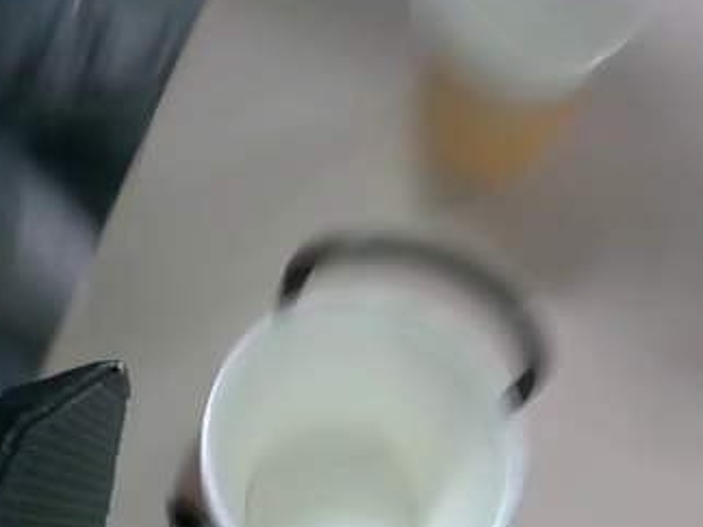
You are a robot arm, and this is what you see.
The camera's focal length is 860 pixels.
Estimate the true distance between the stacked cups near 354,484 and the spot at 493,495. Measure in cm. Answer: 8.9 cm.
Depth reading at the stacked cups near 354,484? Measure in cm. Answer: 29.7 cm.
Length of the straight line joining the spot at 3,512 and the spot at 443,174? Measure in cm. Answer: 31.8 cm.
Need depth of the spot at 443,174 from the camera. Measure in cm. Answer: 37.2 cm.
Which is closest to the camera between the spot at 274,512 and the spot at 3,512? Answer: The spot at 3,512.
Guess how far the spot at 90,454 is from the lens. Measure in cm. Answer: 8.9 cm.
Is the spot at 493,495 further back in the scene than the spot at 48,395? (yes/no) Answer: Yes.
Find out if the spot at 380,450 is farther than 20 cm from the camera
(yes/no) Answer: Yes.
